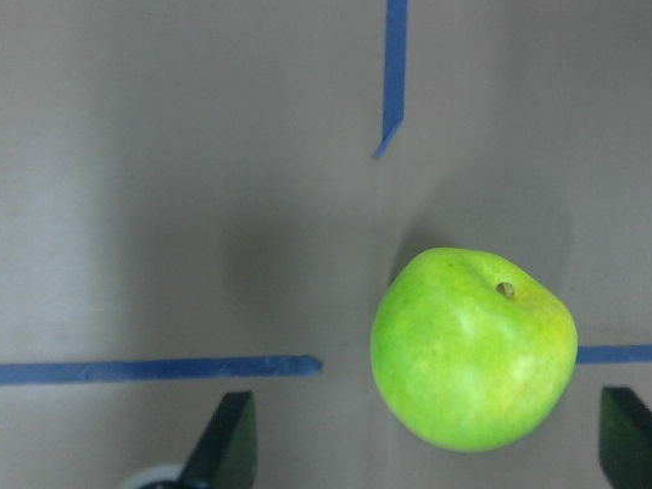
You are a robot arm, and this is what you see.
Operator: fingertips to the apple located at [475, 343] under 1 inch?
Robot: No
